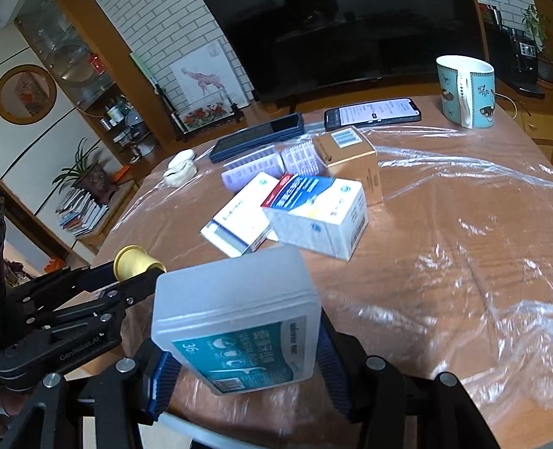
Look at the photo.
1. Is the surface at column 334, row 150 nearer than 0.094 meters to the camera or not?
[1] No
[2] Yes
[1] No
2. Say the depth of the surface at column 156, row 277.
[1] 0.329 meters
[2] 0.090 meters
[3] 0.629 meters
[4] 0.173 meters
[4] 0.173 meters
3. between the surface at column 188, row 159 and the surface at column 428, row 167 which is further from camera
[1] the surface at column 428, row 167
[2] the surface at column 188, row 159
[2] the surface at column 188, row 159
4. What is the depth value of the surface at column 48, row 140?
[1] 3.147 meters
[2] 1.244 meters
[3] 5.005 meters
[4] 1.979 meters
[2] 1.244 meters
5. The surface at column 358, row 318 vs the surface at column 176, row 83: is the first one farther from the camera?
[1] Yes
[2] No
[2] No
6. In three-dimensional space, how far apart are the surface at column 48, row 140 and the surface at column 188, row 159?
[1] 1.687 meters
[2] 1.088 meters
[1] 1.687 meters
